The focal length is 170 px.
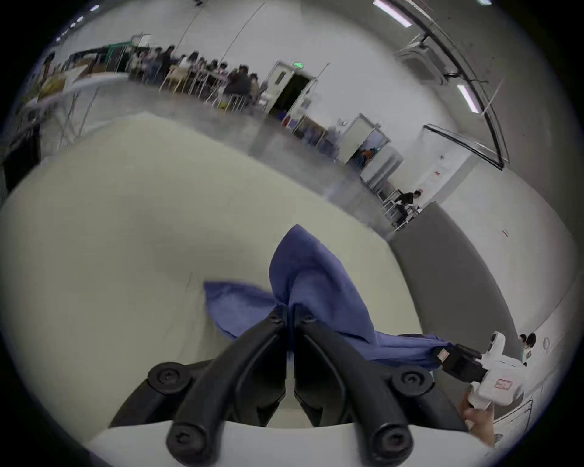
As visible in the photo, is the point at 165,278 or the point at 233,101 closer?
the point at 165,278

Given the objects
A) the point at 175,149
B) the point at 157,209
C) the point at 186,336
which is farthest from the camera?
the point at 175,149

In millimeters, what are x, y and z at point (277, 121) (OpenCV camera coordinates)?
(-545, -4339, 5704)

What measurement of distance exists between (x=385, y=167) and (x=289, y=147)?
4.002 meters

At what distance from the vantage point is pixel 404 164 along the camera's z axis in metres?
6.249

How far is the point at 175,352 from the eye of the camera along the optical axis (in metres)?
0.211

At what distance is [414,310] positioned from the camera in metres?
0.781

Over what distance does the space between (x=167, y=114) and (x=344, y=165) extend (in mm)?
6252

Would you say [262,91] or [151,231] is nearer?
[151,231]

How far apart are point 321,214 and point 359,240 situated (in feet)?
0.919

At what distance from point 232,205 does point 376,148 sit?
7.888m

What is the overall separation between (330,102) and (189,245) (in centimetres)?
687.7

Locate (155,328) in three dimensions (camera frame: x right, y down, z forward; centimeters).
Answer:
(-24.5, 16.9, 21.4)

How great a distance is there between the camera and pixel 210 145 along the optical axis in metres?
0.746

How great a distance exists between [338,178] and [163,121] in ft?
13.667

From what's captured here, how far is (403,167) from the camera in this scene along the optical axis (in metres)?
6.331

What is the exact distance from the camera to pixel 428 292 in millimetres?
770

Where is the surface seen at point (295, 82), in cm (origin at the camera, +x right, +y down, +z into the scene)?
(11.5, -559.8, 477.4)

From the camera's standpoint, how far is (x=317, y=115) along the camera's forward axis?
17.594 feet

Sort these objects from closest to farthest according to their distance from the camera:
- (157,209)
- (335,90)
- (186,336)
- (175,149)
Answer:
(186,336), (157,209), (175,149), (335,90)

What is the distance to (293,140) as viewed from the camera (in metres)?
4.569

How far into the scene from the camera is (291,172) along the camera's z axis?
256.1cm

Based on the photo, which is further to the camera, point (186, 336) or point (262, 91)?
point (262, 91)
